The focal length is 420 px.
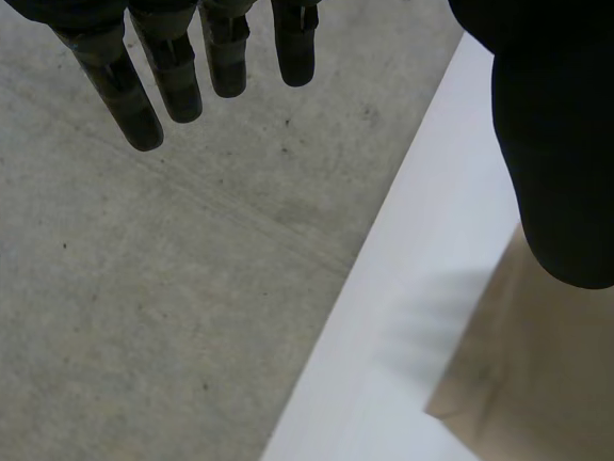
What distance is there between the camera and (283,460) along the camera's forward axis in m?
0.430

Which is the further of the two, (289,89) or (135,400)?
(289,89)

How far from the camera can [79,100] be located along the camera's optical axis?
0.499m

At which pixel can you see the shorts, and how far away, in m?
[564,411], 0.173 m

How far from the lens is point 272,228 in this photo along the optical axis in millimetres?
540

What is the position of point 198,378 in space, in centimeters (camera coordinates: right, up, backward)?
(-12.9, -17.6, -49.3)

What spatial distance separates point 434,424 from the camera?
9.44 inches

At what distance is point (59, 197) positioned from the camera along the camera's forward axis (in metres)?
0.480

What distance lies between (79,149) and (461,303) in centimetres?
45.1

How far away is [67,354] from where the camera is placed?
0.460 meters

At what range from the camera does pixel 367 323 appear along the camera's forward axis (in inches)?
16.07

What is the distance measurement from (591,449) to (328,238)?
0.415 metres

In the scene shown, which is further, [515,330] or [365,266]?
[365,266]

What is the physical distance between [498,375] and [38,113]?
0.535 m

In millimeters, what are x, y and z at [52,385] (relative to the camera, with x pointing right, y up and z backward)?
(-279, -171, -452)

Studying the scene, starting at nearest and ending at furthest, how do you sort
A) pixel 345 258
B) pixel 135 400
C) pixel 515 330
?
pixel 515 330
pixel 135 400
pixel 345 258

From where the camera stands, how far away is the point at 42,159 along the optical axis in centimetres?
48.0

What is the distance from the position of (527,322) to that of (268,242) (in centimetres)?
36.1
